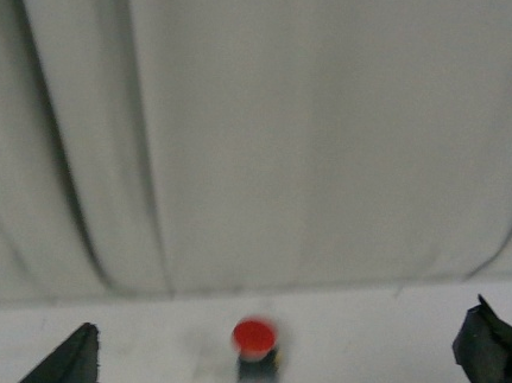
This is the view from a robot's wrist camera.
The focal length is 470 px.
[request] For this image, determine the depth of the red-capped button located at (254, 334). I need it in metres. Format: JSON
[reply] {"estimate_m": 0.39}
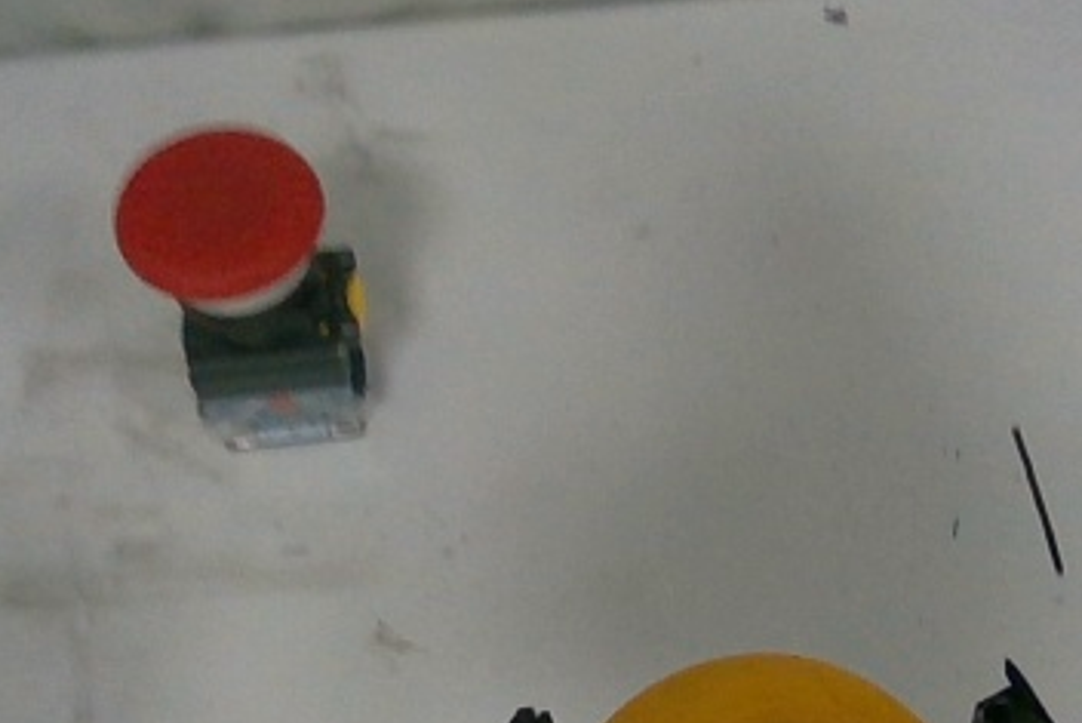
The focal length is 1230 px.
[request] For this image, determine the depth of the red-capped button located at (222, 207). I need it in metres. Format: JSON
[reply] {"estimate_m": 0.22}
